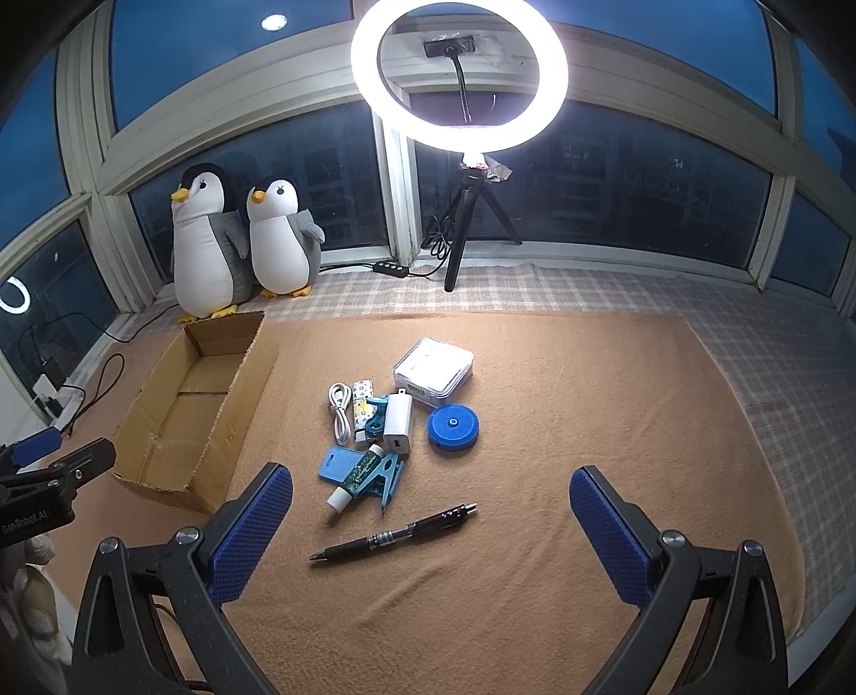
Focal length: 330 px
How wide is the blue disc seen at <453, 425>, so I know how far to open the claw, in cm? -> 4.9 cm
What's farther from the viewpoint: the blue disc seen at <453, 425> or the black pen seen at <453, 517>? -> the blue disc
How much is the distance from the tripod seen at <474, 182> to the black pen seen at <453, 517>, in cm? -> 43.6 cm
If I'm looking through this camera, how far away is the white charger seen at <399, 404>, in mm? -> 305 mm
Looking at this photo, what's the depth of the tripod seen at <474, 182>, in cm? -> 42.4 cm
